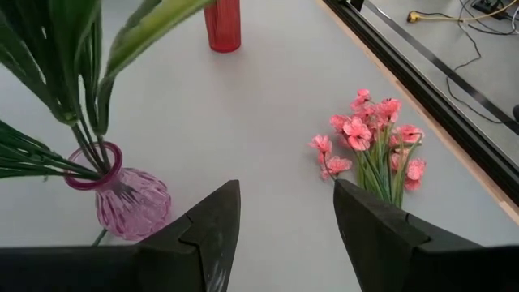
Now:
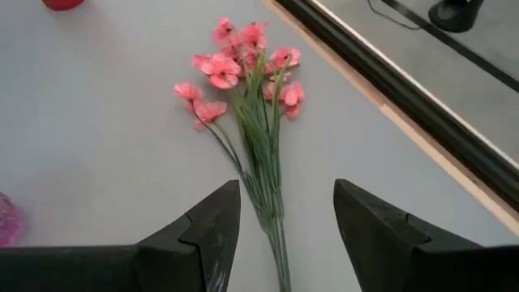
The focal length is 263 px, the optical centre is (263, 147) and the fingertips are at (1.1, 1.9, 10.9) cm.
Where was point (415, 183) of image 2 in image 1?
out of view
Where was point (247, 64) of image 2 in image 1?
[376, 132]
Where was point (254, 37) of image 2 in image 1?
[390, 112]
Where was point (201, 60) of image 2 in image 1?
[342, 121]
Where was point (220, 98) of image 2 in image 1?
[347, 156]
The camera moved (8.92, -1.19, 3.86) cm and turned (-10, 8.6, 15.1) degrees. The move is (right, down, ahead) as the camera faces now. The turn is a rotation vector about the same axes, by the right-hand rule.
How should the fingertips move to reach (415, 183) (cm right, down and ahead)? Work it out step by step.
Same point in image 1: out of view, so can't triangulate
Depth by eye ≈ 24.8 cm
Right of the camera ≈ 14.5 cm
Down from the camera ≈ 3.4 cm
From the fingertips = (right, down, depth) - fingertips = (14.5, 3.4, 24.8) - (1.1, 1.9, 10.9) = (13.4, 1.5, 13.9) cm
Would the fingertips close on that exact spot? no
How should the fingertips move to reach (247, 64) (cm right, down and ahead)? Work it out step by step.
Same point in image 1: (376, 132)
Lens distortion: small
Corrected for the turn = (376, 132) rotated by (10, -8.6, -15.1) degrees = (322, 64)
Shift in x = 322 - 247 = 75 px
Pixels from centre = 322 - 263 = 59 px
Depth = (focal length · move right - pixels from centre · move ahead) / shift = (263 · 8.92 - 59 · 3.86) / 75 = (2345.96 - 227.74) / 75 = 2118.22 / 75 = 28.2 cm
Right of the camera = (x - centre x) · depth / focal length = (247 - 263) · 28.2 / 263 = -1.7 cm
Down from the camera = (y - centre y) · depth / focal length = (64 - 147) · 28.2 / 263 = -8.9 cm
From the fingertips = (right, down, depth) - fingertips = (-1.7, -8.9, 28.2) - (1.1, 1.9, 10.9) = (-2.8, -10.8, 17.3) cm
Would the fingertips close on that exact spot? no
